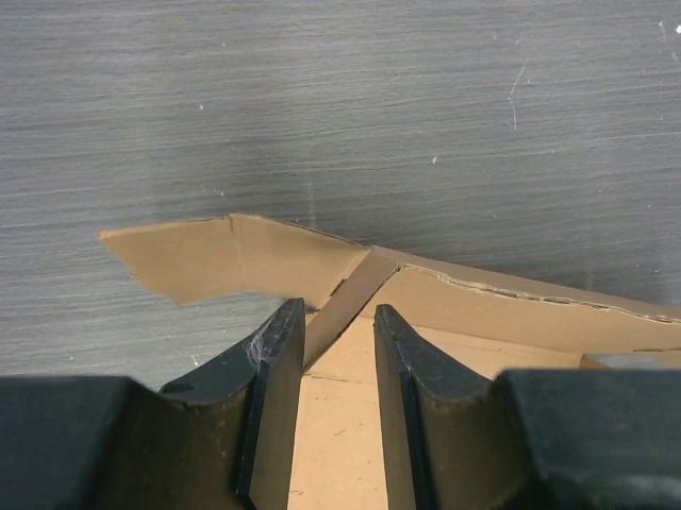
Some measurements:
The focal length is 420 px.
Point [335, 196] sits 36 cm from the camera.
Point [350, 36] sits 35 cm from the camera.
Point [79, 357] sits 35 cm from the camera.
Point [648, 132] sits 39 cm from the camera.
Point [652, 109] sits 38 cm from the camera.
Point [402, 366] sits 9 cm from the camera.
